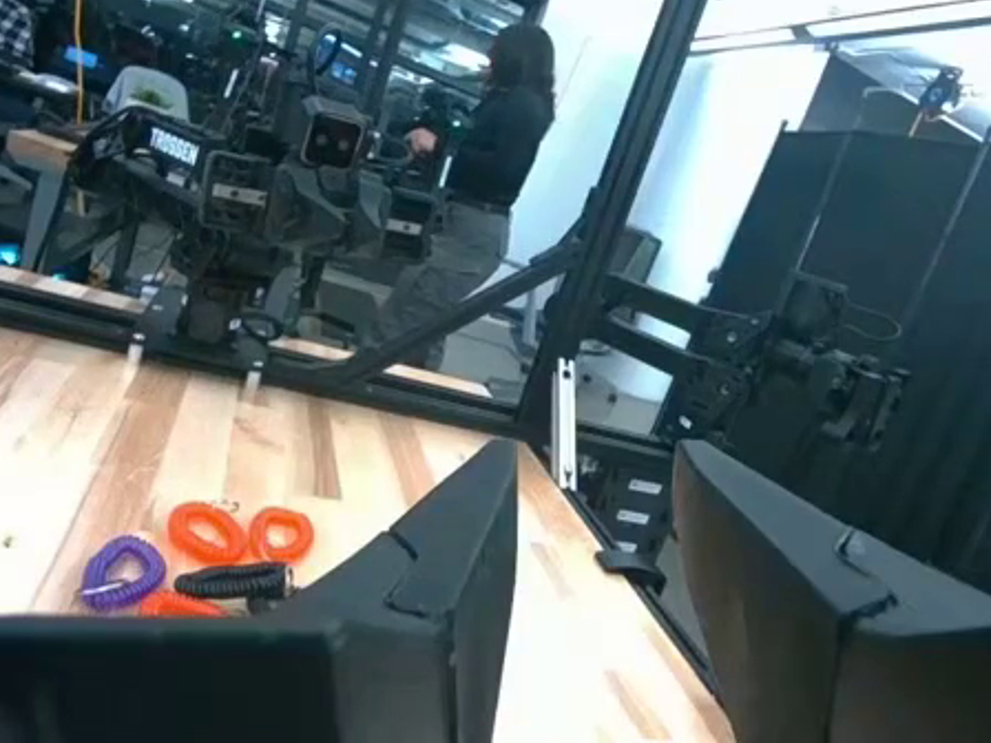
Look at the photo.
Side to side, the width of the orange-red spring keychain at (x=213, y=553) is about 5 cm.
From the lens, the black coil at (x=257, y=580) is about 41 cm away.
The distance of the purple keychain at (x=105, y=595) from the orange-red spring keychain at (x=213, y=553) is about 7 cm.
